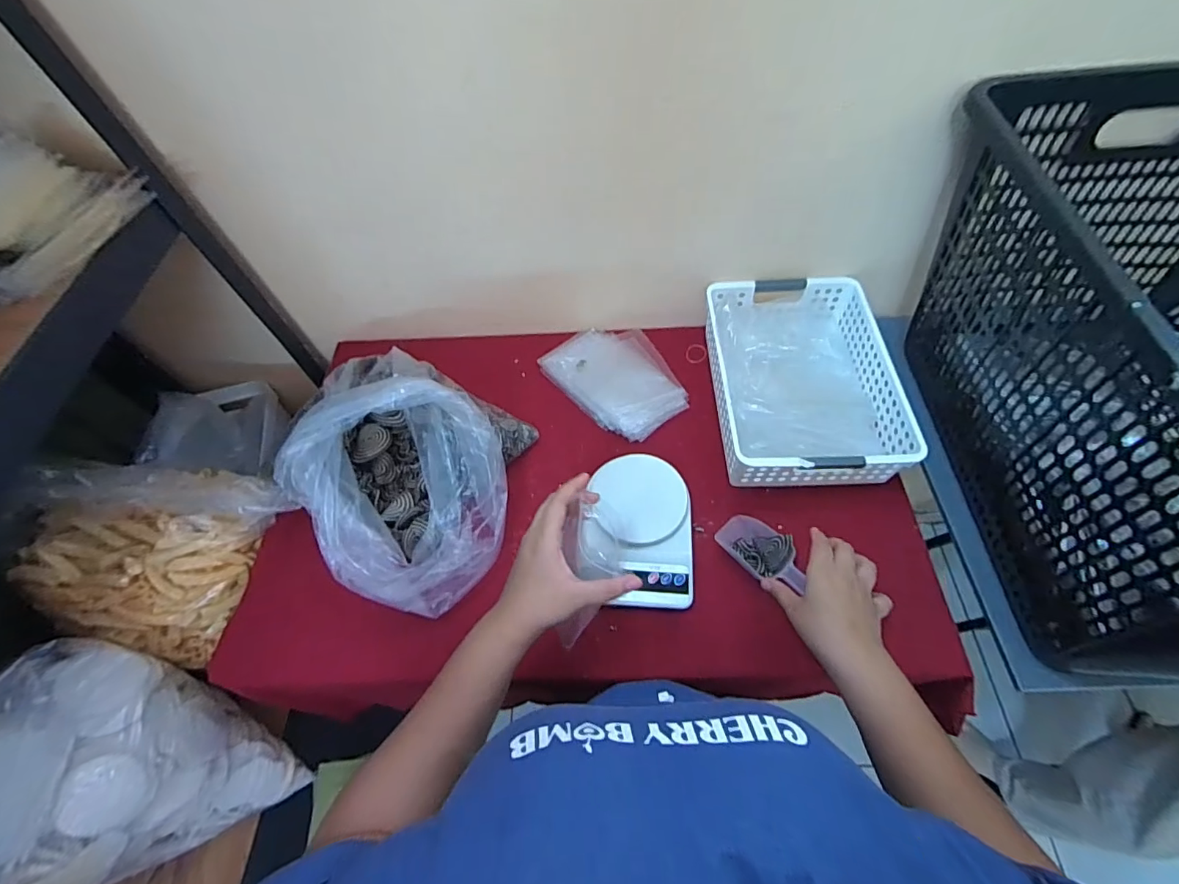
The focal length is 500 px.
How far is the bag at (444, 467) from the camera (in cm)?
59.6
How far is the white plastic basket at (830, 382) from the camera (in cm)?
65.8
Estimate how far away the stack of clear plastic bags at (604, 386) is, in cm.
71.8
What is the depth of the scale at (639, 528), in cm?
59.2
